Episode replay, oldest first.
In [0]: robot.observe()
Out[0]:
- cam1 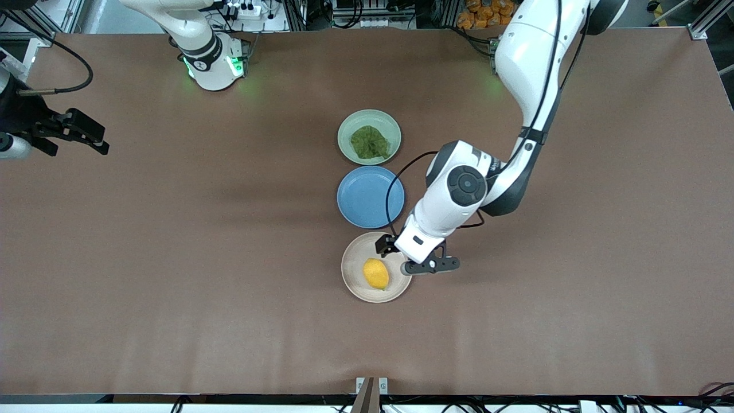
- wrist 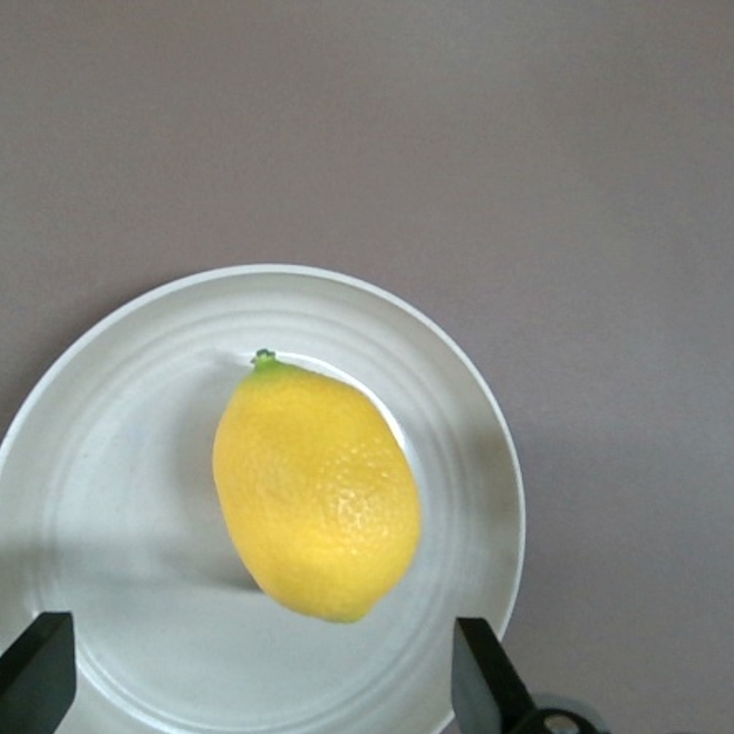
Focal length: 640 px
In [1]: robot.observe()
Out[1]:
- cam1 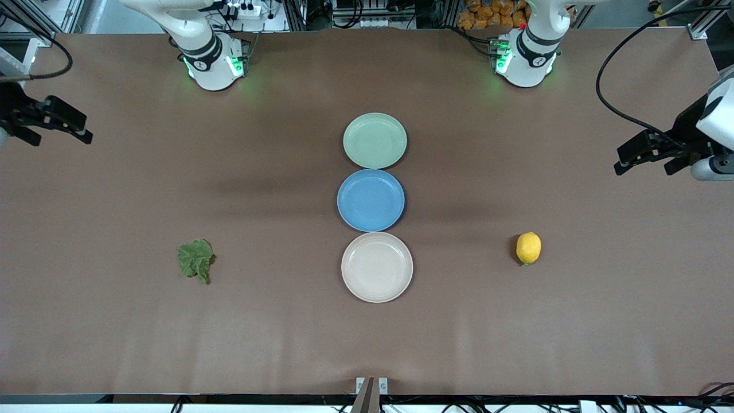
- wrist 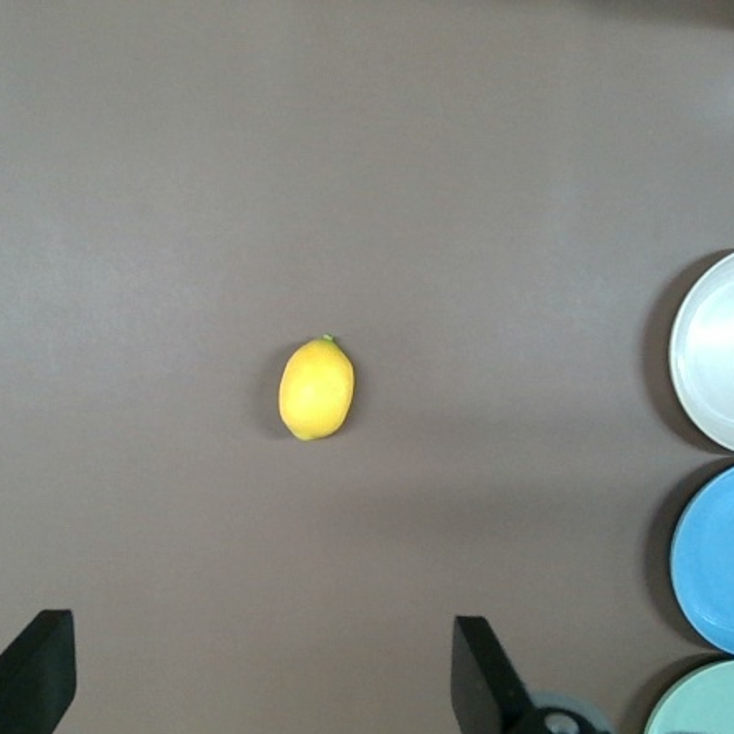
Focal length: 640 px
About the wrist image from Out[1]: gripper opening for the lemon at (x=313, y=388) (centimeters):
6.5
